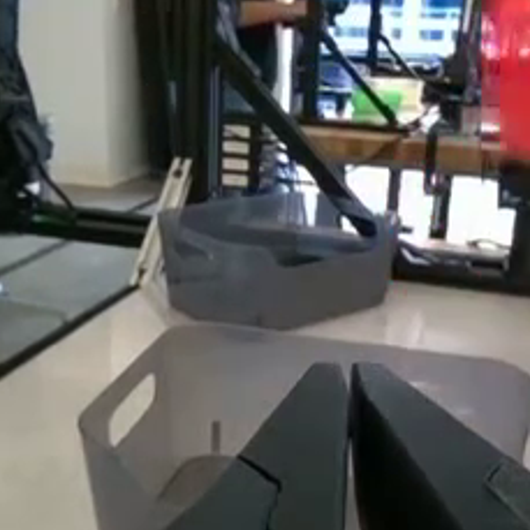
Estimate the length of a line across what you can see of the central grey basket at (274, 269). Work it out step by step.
True size ≈ 20.5 cm
Opposite edges: (167, 272), (393, 250)
Apparent size = √((393 - 167)² + (272 - 250)²) = 227 px
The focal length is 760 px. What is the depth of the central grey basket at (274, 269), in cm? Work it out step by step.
Depth = focal length × true size / apparent size = 760 × 20.5 / 227 = 68.6 cm
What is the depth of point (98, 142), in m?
3.803
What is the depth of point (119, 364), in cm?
56.6
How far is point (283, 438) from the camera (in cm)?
8.0
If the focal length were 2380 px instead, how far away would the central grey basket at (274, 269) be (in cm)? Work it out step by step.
Depth = focal length × true size / apparent size = 2380 × 20.5 / 227 = 214.9 cm
